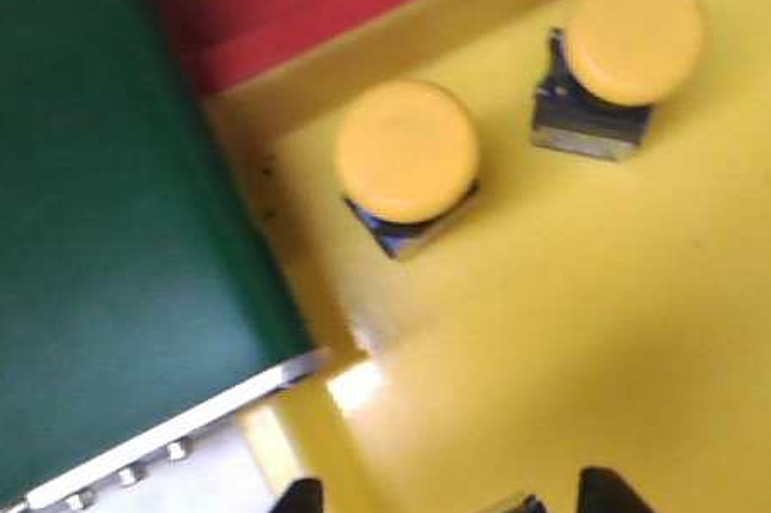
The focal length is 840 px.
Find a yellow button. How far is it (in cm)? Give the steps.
Pixel: (406, 142)
Edge pixels: (335, 151), (478, 151)
Apparent span = 478 − 335 = 143 px
True span ≈ 3.7 cm
Depth = focal length × true span ÷ apparent span = 840 × 3.7 ÷ 143 = 21.7 cm
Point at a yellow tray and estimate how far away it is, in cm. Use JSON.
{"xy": [744, 314], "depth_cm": 29.1}
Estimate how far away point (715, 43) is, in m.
0.301
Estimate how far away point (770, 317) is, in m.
0.292
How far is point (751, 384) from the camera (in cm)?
28.9
